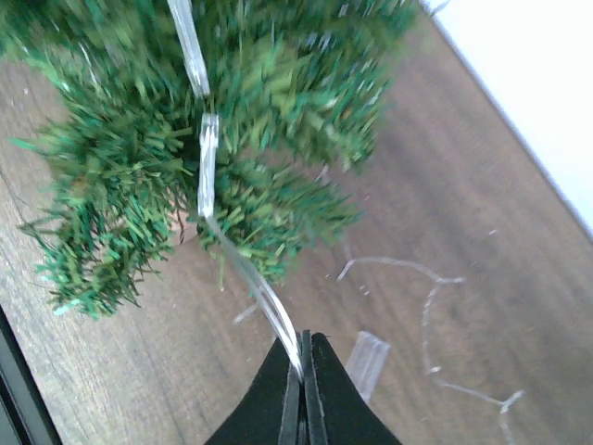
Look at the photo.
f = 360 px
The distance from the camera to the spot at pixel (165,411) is 31.8 cm.
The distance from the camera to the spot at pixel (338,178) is 45.4 cm.
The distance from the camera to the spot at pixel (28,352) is 30.1 cm.
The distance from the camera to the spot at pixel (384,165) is 48.3 cm.
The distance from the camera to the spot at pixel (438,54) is 59.8 cm.
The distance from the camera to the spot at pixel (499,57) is 59.4 cm.
